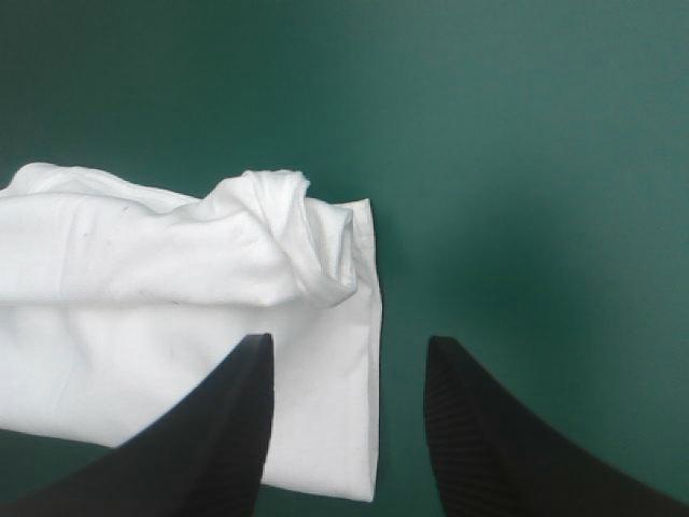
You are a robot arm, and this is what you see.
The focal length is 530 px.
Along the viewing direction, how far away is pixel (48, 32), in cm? Around 30.7 cm.
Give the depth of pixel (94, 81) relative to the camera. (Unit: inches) Roughly 11.7 in from the viewpoint.
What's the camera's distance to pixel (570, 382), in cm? The camera is 22.2 cm from pixel (570, 382).
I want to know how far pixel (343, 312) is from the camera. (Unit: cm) It's roughly 25.1 cm from the lens.
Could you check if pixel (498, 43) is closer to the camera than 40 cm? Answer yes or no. Yes
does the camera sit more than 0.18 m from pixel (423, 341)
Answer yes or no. Yes
